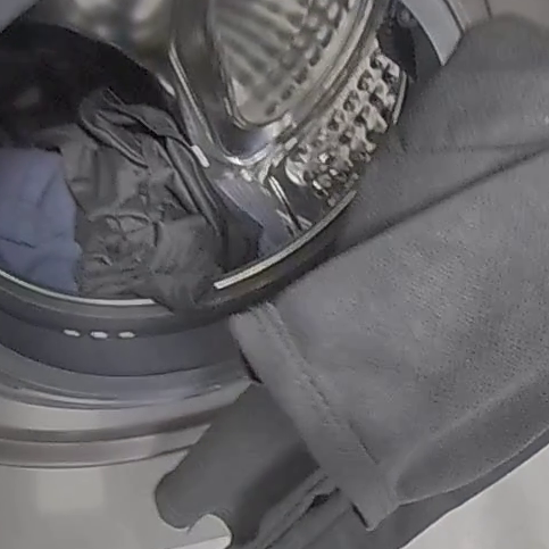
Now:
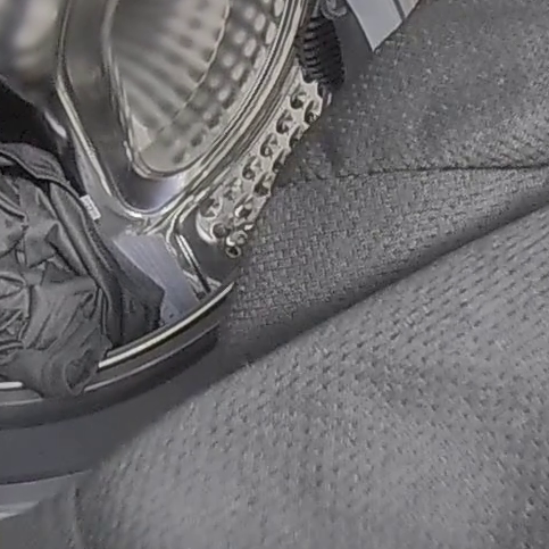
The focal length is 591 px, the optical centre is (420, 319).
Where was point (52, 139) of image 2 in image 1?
[164, 97]
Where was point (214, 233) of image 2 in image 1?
[302, 177]
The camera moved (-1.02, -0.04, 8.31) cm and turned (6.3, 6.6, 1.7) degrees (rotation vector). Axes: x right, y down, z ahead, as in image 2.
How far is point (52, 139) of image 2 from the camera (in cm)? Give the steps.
In image 1: (164, 97)
Lens distortion: too large to triangulate
Depth ≈ 40.6 cm
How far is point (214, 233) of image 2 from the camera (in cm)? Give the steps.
In image 1: (302, 177)
Lens distortion: too large to triangulate
Depth ≈ 53.3 cm
